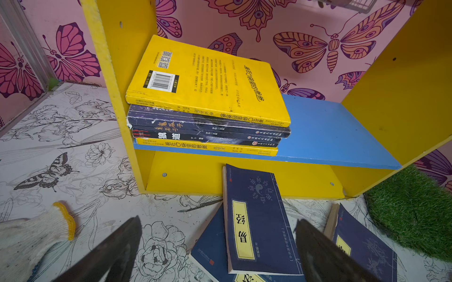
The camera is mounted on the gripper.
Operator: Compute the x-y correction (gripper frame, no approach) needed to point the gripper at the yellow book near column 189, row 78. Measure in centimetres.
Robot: left 4.0, up 5.8
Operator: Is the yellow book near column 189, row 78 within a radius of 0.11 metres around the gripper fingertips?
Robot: no
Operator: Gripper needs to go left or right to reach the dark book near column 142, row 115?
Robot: left
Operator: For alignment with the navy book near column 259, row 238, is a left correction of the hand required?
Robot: no
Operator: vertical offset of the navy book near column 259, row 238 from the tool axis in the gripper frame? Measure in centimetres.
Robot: down 19.2
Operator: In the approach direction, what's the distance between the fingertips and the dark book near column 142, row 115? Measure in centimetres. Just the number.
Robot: 10.7
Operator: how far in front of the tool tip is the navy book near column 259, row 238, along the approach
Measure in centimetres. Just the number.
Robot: 11.5
